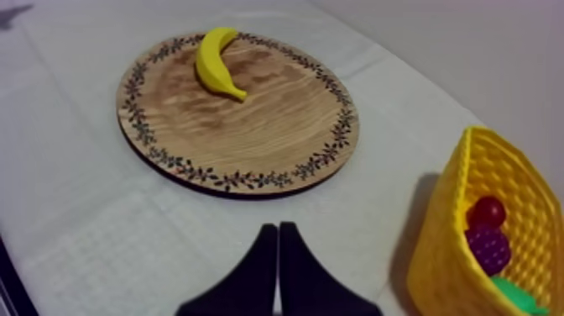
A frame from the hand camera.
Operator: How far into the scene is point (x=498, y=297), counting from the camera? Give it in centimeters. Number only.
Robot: 19.1
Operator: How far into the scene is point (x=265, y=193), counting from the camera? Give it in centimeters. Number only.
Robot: 30.7
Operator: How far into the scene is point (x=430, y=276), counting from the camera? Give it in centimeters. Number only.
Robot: 25.2
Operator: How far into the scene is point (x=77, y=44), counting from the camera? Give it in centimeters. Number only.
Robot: 38.9
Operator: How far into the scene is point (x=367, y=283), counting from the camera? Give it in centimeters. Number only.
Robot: 28.6
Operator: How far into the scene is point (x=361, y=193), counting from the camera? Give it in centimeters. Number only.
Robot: 35.5
